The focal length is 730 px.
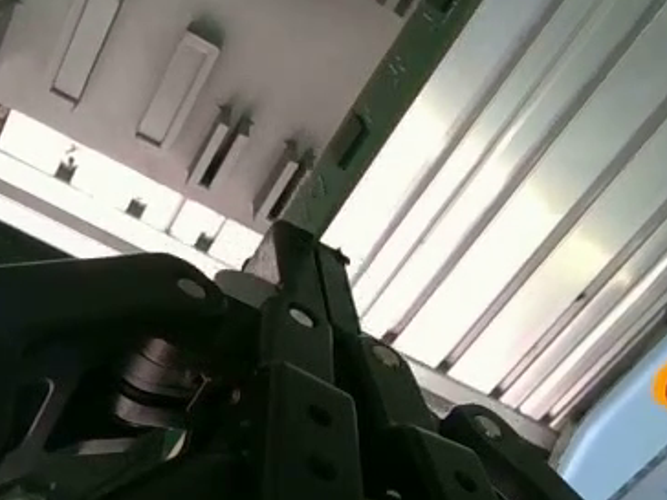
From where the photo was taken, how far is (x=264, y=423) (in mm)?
88

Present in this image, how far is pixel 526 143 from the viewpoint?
1.233ft

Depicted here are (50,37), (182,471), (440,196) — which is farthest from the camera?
(440,196)

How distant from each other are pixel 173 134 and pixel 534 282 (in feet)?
0.693

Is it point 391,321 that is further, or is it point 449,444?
point 391,321

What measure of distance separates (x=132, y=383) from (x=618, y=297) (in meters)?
0.365

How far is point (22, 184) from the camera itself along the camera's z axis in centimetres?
36.2

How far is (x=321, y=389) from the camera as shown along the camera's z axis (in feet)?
0.331

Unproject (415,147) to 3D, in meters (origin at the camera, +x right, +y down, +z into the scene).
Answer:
(0.039, -0.050, 0.372)

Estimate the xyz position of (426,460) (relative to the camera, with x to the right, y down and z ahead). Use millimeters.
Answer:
(12, 28, 97)

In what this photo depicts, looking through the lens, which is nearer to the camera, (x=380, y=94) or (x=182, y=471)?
(x=182, y=471)

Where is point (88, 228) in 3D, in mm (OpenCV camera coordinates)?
(-130, -12, 377)

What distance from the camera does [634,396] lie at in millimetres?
411

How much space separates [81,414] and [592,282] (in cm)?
35.9

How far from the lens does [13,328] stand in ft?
0.277

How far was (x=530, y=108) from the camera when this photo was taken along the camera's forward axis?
14.51 inches

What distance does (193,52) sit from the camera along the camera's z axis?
32.3 cm

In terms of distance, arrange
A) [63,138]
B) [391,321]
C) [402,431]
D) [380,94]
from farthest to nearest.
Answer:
1. [391,321]
2. [63,138]
3. [380,94]
4. [402,431]

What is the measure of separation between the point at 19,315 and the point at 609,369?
16.25 inches

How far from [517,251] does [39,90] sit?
0.256m

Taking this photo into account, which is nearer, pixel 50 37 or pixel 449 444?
pixel 449 444

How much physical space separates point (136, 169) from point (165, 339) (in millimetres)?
264

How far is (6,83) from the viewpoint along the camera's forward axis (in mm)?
331
